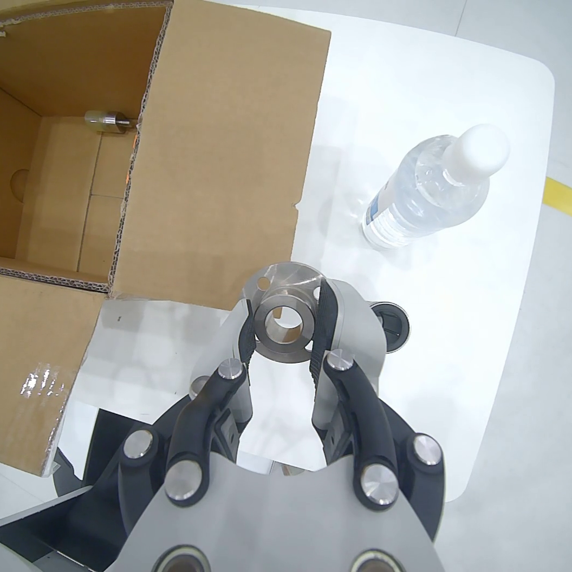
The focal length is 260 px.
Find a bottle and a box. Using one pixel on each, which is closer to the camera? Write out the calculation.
Bottle: pixel (439, 185), depth ≈ 17.2 cm
Box: pixel (58, 215), depth ≈ 36.1 cm
Compare the depths: 17.2 < 36.1
Closer to the camera: bottle
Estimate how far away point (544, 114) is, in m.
0.311
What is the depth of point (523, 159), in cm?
31.3
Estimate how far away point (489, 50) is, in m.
0.315
